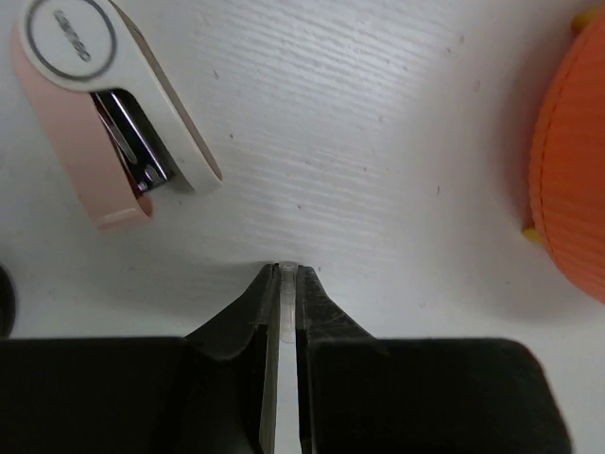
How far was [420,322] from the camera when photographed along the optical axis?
17.2cm

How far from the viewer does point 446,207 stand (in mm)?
158

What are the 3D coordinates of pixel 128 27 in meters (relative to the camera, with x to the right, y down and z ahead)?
(-0.047, -0.054, 0.097)

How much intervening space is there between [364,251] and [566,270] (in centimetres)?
8.1

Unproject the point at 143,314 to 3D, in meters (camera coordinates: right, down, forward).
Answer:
(-0.063, 0.032, 0.144)

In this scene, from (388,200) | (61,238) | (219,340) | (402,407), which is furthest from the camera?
(388,200)

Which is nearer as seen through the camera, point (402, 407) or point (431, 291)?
point (402, 407)

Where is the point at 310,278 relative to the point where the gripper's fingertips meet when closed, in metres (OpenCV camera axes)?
(0.008, -0.001, -0.026)

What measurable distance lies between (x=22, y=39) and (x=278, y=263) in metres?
0.101

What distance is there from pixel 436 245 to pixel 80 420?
154 millimetres

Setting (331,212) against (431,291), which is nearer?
(331,212)

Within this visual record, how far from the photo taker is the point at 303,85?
0.435 feet

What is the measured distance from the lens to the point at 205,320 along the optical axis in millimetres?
150

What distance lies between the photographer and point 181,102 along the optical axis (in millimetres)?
126

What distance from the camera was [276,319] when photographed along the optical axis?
0.109 m

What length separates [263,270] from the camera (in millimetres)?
135

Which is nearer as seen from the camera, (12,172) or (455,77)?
(12,172)

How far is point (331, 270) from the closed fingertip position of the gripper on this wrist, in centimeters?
1.8

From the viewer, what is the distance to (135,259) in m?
0.137

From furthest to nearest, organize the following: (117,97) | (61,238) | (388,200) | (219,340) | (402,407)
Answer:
(388,200) → (61,238) → (117,97) → (219,340) → (402,407)

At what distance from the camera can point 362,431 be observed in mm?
29

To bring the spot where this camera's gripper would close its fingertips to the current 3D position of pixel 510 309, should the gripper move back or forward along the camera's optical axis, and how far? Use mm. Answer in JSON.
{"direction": "forward", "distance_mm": 33}

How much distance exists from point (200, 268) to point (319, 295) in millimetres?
58

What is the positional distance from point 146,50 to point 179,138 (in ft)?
0.094

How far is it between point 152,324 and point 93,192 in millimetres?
62

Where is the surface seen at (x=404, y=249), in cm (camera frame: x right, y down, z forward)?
(4.3, 0.7, 16.0)

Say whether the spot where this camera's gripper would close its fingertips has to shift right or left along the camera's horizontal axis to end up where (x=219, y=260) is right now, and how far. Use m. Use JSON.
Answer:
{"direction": "left", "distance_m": 0.027}
